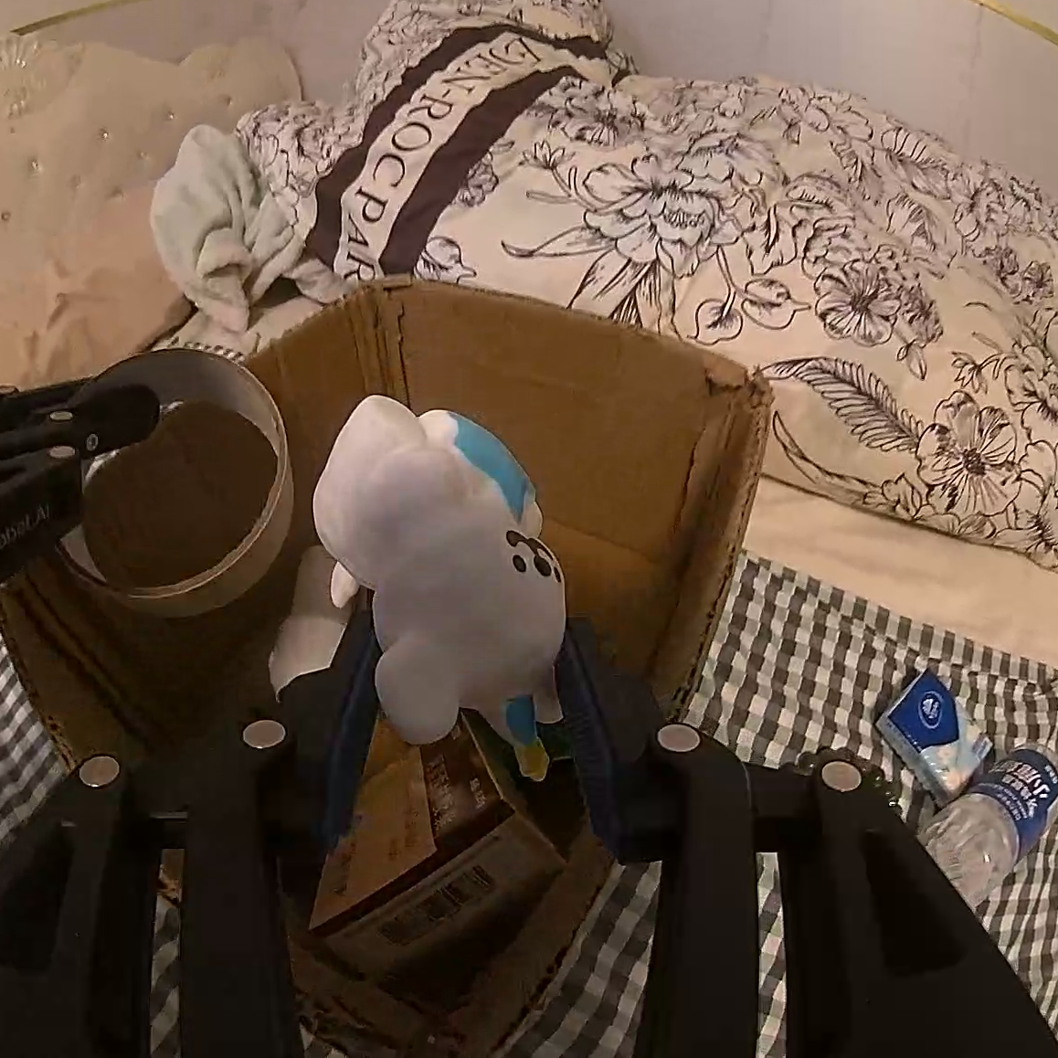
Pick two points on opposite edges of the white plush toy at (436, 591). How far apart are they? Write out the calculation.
True size: about 3.7 cm
Edges: (373, 614), (551, 552)
Size in pixels = sqrt((551 - 373)^2 + (614 - 552)^2) = 188 px
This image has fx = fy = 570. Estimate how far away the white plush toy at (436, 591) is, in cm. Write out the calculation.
Depth = focal length * true size / size in pixels = 570 * 3.7 / 188 = 11.2 cm
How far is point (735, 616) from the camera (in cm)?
30.6
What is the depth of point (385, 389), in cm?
34.1
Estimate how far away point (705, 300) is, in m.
0.345
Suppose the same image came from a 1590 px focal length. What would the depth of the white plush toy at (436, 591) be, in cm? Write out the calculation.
Depth = focal length * true size / size in pixels = 1590 * 3.7 / 188 = 31.3 cm
